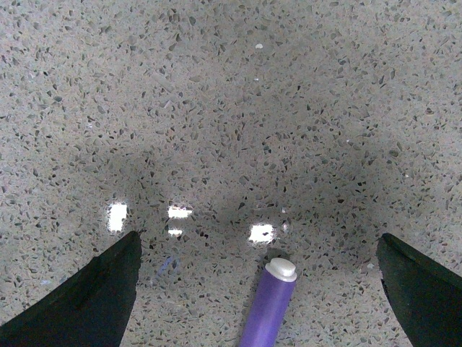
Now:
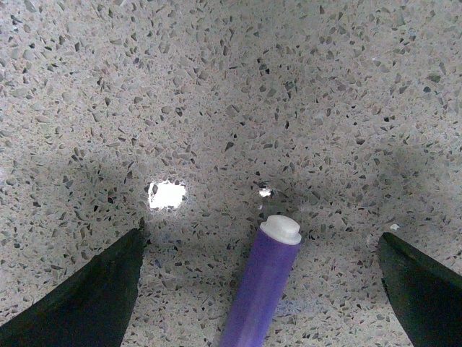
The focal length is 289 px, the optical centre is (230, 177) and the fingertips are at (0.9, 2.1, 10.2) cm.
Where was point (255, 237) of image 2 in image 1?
[262, 276]
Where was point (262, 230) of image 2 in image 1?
[266, 270]
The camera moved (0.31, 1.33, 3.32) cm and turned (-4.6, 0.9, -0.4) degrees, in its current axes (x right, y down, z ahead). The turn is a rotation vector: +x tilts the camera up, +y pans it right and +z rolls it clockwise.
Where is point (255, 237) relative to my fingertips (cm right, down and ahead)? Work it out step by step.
In image 1: (262, 276)
Lens distortion: small
With the camera's turn undone = (262, 276) rotated by (4.6, -0.9, 0.4) degrees = (256, 251)
Parallax in y = 251 - 237 = 14 px
Pixels from centre = 251 - 177 = 74 px
Depth = (focal length · move down - pixels from centre · move ahead) / parallax = (289 · 1.33 - 74 · 3.32) / 14 = (384.37 - 245.68) / 14 = 138.69 / 14 = 9.9 cm
Right of the camera = (x - centre x) · depth / focal length = (255 - 230) · 9.9 / 289 = 0.9 cm
Down from the camera = (y - centre y) · depth / focal length = (237 - 177) · 9.9 / 289 = 2.1 cm
From the fingertips = (right, down, depth) - fingertips = (0.9, 2.1, 9.9) - (0.9, 2.1, 10.2) = (0.0, 0.0, -0.3) cm
Is that point where the fingertips would close? yes
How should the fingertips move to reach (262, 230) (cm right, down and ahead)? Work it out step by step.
In image 1: (266, 270)
Lens distortion: small
With the camera's turn undone = (266, 270) rotated by (4.6, -0.9, 0.4) degrees = (260, 245)
Parallax in y = 245 - 230 = 15 px
Pixels from centre = 245 - 177 = 68 px
Depth = (focal length · move down - pixels from centre · move ahead) / parallax = (289 · 1.33 - 68 · 3.32) / 15 = (384.37 - 225.76) / 15 = 158.61 / 15 = 10.6 cm
Right of the camera = (x - centre x) · depth / focal length = (262 - 230) · 10.6 / 289 = 1.2 cm
Down from the camera = (y - centre y) · depth / focal length = (230 - 177) · 10.6 / 289 = 1.9 cm
From the fingertips = (right, down, depth) - fingertips = (1.2, 1.9, 10.6) - (0.9, 2.1, 10.2) = (0.3, -0.2, 0.4) cm
Is that point where the fingertips would close? yes
